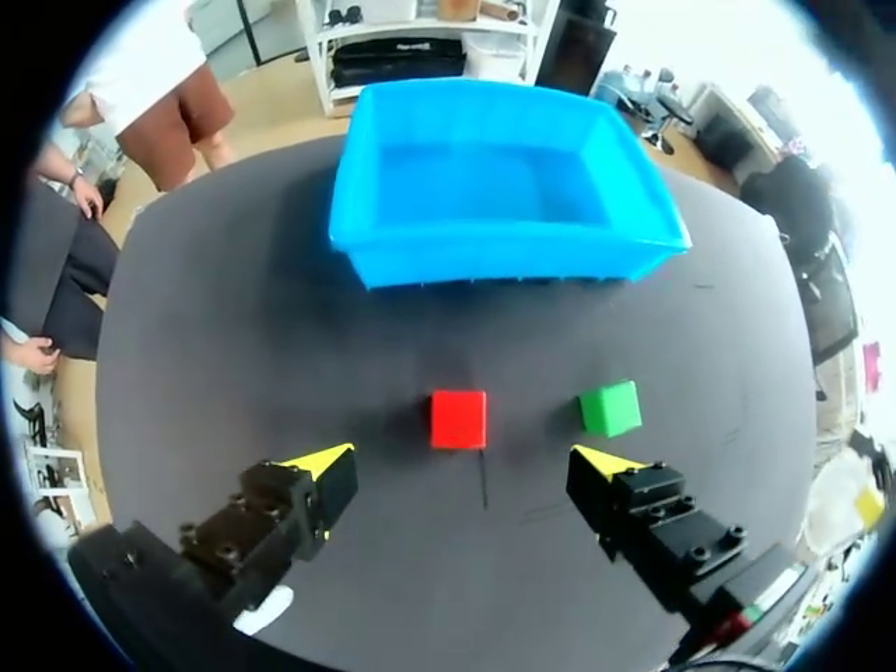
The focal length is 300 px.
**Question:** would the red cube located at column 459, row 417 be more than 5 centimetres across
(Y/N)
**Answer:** N

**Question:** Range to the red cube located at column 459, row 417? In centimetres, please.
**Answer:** approximately 15.5 centimetres

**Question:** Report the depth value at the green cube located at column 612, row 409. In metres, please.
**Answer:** approximately 0.162 metres

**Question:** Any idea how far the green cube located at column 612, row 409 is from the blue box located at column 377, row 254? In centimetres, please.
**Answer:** approximately 16.5 centimetres

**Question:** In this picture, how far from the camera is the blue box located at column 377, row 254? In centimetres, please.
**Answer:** approximately 15.0 centimetres

